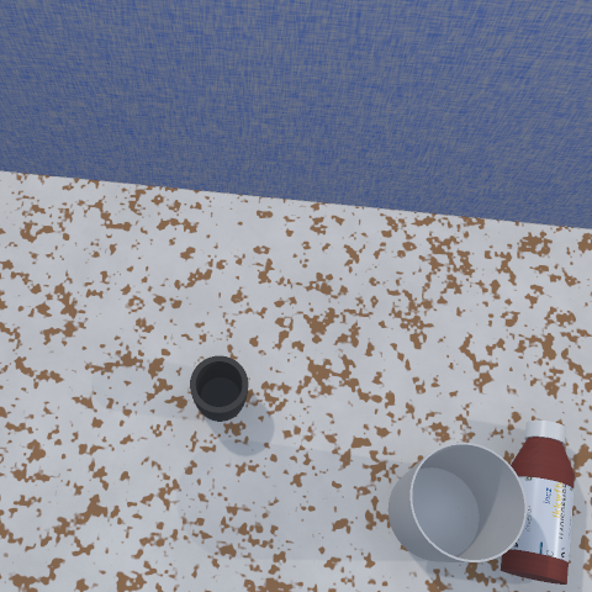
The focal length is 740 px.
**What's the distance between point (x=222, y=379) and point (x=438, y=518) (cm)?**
20.7

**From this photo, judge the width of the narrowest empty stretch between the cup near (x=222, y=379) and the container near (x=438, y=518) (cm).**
13.5

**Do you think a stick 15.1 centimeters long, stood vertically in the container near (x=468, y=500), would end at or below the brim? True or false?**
false

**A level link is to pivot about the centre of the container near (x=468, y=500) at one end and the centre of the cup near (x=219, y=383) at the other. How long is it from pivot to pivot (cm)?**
19.6

